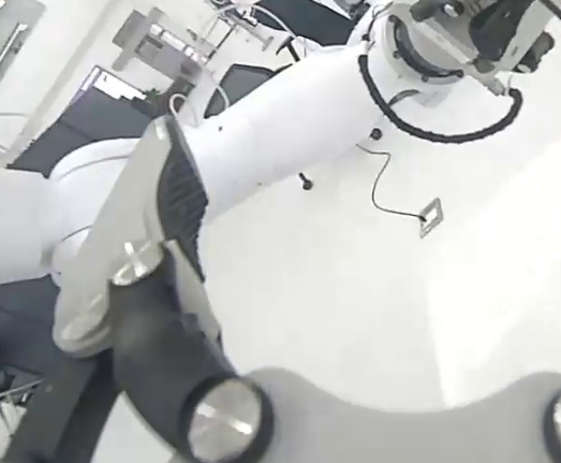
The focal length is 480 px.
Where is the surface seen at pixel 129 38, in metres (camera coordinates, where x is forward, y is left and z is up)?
(6.155, 1.856, 2.396)

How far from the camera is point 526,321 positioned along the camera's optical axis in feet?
1.384

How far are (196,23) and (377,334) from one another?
224.54 inches

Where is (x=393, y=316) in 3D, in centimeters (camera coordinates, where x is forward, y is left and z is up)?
(174.5, -39.4, -28.0)

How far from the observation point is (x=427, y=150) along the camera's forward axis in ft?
6.465

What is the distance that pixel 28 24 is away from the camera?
19.493ft

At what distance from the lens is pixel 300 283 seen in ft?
8.073

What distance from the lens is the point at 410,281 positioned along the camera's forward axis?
1.736m

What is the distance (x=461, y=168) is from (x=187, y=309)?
1769mm

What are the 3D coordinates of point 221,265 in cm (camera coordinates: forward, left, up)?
(367.9, 35.7, -18.4)

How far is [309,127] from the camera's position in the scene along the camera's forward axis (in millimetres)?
397

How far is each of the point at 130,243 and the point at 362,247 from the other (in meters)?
2.048

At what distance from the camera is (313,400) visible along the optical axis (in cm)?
7.0

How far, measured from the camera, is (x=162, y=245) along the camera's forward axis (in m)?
0.097

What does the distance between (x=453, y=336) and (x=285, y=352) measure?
1.849 meters

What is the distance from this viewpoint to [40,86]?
20.178 feet
